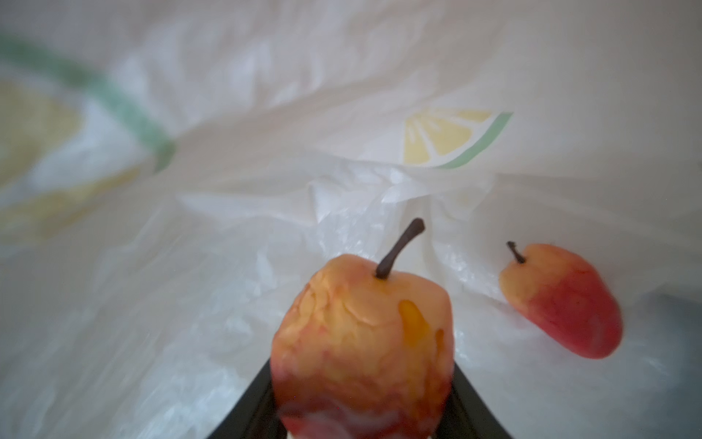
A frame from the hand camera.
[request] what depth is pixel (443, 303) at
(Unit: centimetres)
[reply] Estimated at 7.4 cm.
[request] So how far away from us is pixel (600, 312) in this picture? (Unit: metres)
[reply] Roughly 0.146 m from the viewpoint.
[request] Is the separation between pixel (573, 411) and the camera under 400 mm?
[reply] yes
